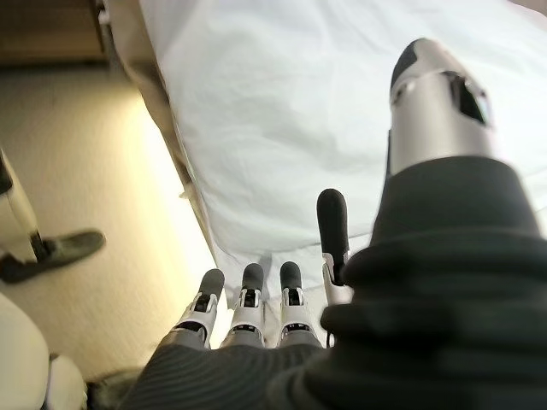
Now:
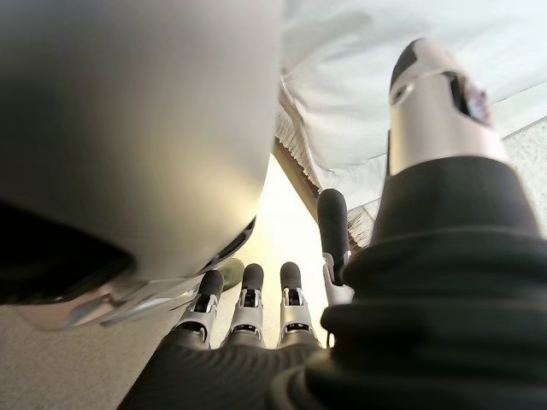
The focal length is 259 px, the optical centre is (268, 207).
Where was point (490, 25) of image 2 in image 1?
[377, 164]
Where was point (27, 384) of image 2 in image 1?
out of view
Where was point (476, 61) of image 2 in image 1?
[367, 193]
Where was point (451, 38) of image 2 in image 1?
[345, 171]
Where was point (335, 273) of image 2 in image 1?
on the gripper
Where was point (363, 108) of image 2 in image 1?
[274, 219]
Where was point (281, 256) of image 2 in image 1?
hidden
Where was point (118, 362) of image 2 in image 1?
out of view
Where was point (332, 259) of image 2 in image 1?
on the gripper
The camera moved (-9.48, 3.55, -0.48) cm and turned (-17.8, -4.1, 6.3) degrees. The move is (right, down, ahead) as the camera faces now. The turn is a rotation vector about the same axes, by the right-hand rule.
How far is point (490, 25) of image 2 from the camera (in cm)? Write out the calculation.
Same point in image 1: (377, 164)
Lens distortion: small
Corrected for the turn = (377, 164) rotated by (17.8, 4.1, -6.3) degrees = (403, 55)
Shift in x = 403 - 490 = -87 px
Pixels from centre = 403 - 268 = 135 px
Depth = (focal length × move right - pixels from centre × move ahead) / shift = (259 × (-9.48) - 135 × (-0.48)) / (-87) = (-2455.32 - (-64.8)) / (-87) = -2390.52 / (-87) = 27.5 cm
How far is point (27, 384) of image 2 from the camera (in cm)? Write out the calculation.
Same point in image 1: out of view, so can't triangulate
Depth by eye ≈ 48.7 cm
